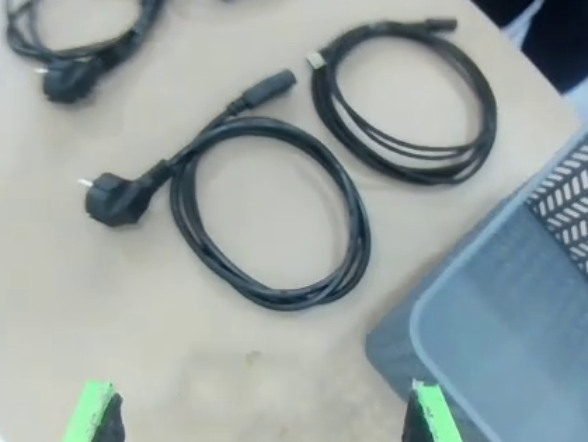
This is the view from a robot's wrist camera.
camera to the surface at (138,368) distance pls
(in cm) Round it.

35 cm

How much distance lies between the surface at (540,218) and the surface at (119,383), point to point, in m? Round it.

0.37 m

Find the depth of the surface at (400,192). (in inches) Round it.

16 in

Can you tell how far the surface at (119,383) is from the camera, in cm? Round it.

34 cm

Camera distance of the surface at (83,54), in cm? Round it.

39 cm

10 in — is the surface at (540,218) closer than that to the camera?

no

